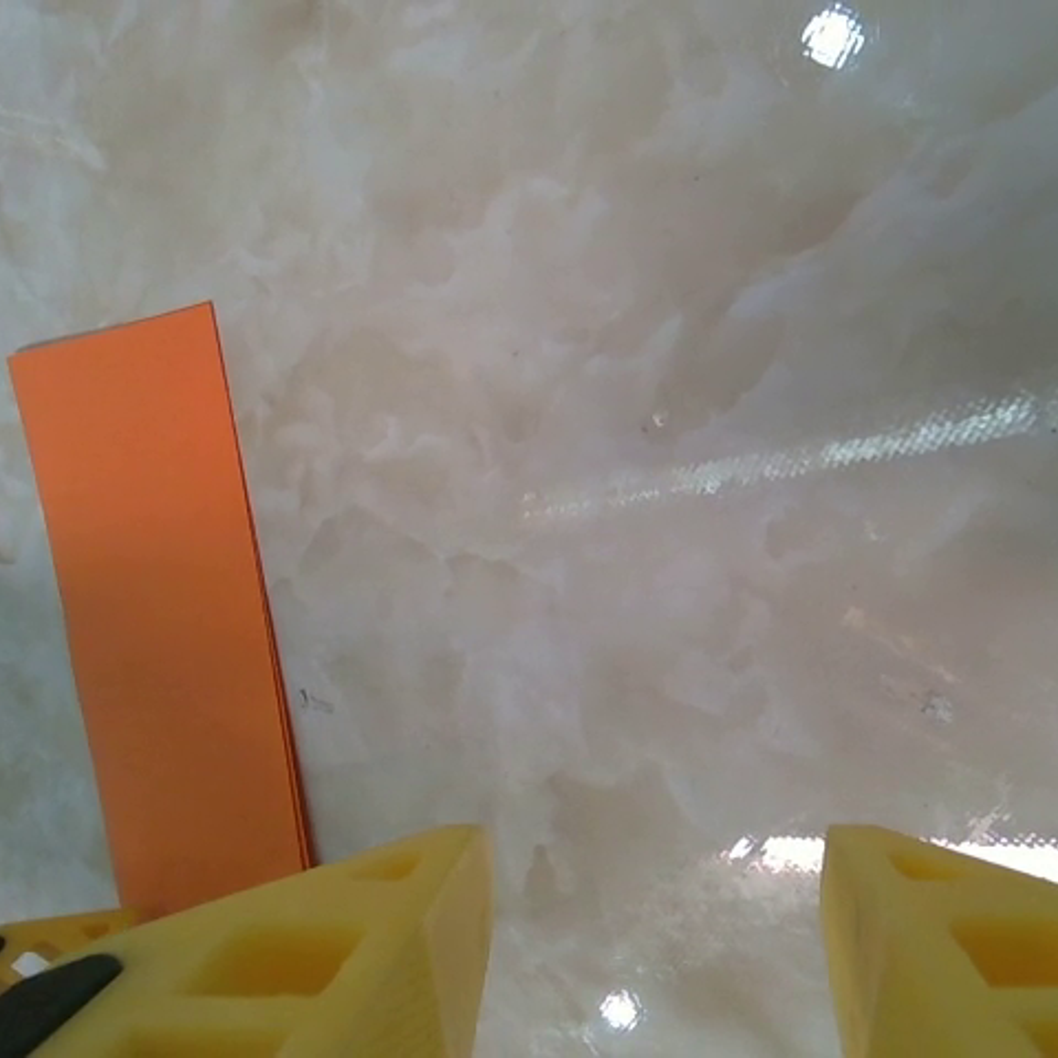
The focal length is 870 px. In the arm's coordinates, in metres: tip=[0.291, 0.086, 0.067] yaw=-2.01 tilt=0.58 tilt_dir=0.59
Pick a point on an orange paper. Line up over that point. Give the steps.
Orange paper: pixel (126, 406)
Going straight down, the gripper lands at: (833, 698)
Gap right in the picture ≈ -0.193 m
Gap up in the picture ≈ 0.048 m
Picture right, in the arm's axes = (cos(yaw), sin(yaw)) = (cos(-2.01), sin(-2.01)) = (-0.425, -0.905)
Picture up, in the arm's axes = (-sin(yaw), cos(yaw)) = (0.905, -0.425)
Move = gap right · picture right + gap up · picture up = -0.193 · (-0.425, -0.905) + 0.048 · (0.905, -0.425) = (0.125, 0.154) m
Goal = tip + move = (0.291, 0.086) + (0.125, 0.154) = (0.416, 0.240) m
Distance to move = √(0.125² + 0.154²) = 0.198 m
Lined up to begin with (within 0.02 m)? 0.198 ≥ 0.02, so no
